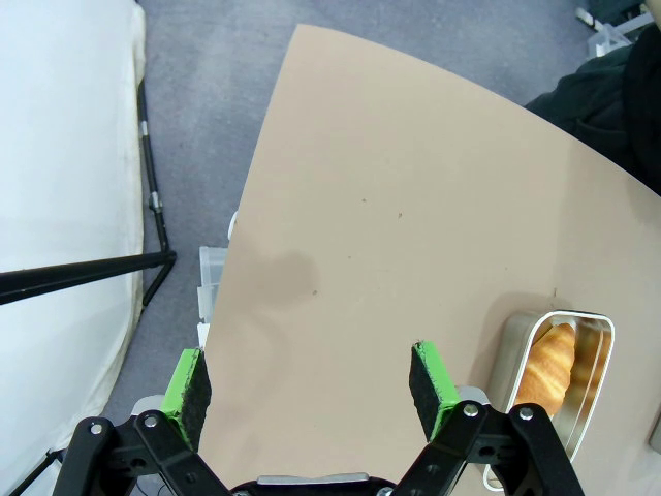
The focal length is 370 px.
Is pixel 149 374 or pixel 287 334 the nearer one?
pixel 287 334

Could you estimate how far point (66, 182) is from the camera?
0.700 metres

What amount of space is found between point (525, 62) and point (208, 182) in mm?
1333

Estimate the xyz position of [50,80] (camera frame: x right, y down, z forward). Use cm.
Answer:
(-60.9, -37.6, 58.6)

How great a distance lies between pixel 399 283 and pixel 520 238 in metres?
0.129

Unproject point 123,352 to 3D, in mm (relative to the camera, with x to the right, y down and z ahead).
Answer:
(-662, 317, 1044)

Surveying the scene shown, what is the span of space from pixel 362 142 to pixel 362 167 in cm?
2.2

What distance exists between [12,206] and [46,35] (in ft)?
1.256

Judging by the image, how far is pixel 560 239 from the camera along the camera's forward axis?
0.333m

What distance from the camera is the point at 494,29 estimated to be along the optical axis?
1246 millimetres

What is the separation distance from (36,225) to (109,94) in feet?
1.621

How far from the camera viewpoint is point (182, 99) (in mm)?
1074

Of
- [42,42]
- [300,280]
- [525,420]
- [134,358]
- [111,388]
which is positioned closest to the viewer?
[525,420]

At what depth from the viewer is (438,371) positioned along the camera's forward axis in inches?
4.55

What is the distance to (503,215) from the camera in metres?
0.321

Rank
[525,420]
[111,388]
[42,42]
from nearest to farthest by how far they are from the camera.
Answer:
[525,420] < [42,42] < [111,388]

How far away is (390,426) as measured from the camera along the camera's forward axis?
318 mm

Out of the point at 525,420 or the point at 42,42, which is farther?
the point at 42,42

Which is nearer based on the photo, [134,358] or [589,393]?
[589,393]

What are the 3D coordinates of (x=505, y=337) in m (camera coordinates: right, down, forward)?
(0.165, 0.079, 0.322)

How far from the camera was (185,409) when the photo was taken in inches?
3.98

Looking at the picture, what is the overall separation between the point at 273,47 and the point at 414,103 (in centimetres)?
101.3

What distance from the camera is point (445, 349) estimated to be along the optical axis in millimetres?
321
